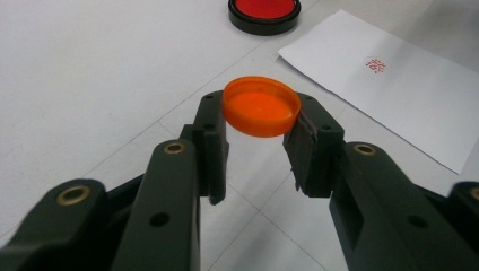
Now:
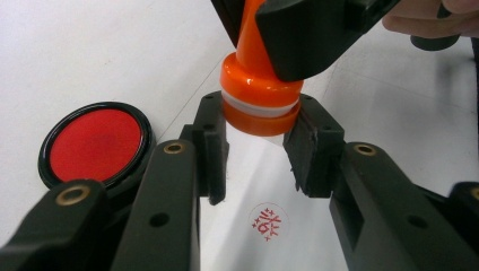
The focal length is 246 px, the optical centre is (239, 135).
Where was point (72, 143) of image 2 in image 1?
[249, 0]
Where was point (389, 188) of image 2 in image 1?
on the gripper
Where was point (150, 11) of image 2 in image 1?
out of view
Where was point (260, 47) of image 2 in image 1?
moved
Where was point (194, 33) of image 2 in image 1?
out of view
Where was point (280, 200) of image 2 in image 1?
[386, 57]
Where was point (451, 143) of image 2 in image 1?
out of view
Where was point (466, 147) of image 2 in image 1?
out of view
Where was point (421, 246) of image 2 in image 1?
on the gripper
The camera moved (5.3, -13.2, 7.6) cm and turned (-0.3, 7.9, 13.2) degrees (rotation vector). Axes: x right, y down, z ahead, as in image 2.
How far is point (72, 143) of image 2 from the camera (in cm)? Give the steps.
Match in image 1: (249, 0)
Lens distortion: small
Without the rotation = (249, 0) rotated by (0.3, -7.9, -13.2) degrees = (183, 2)
Parallax in y = 2 - 143 = -141 px
Pixels from centre = 2 - 135 = -133 px
Depth = (focal length × move down - pixels from centre × move ahead) / parallax = (246 × (-13.2) - (-133) × 7.6) / (-141) = (-3247.2 - (-1010.8)) / (-141) = -2236.4 / (-141) = 15.9 cm
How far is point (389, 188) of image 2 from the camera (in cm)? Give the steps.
Match in image 1: it moves with the camera, so can't triangulate
Depth by eye ≈ 5.9 cm
